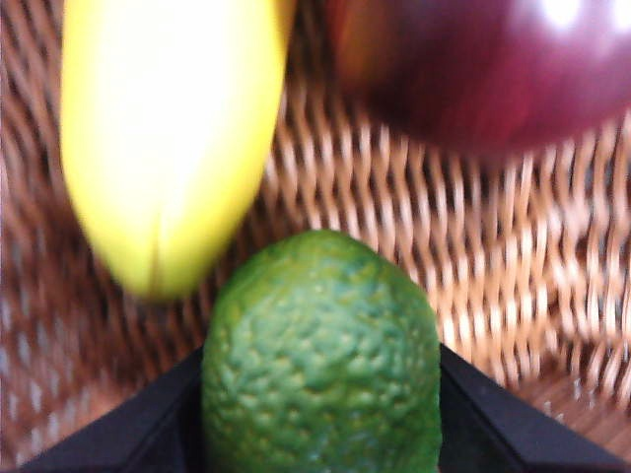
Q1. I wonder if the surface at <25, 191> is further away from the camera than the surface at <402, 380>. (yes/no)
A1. Yes

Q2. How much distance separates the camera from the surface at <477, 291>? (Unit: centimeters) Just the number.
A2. 14.4

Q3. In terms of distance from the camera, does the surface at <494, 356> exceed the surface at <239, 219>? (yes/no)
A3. Yes

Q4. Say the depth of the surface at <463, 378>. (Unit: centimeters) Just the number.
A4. 9.3

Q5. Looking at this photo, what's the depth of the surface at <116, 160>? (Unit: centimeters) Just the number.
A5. 8.2

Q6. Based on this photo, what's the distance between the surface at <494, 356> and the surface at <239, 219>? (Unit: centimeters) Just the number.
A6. 9.9

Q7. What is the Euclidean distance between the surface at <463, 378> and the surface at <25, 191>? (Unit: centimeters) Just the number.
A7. 11.5

